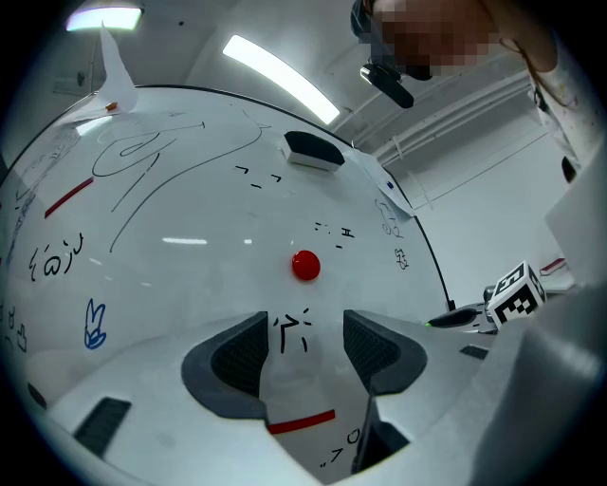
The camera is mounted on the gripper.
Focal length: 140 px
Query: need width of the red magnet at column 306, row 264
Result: 2.8 cm
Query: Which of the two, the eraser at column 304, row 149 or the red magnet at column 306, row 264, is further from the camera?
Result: the eraser
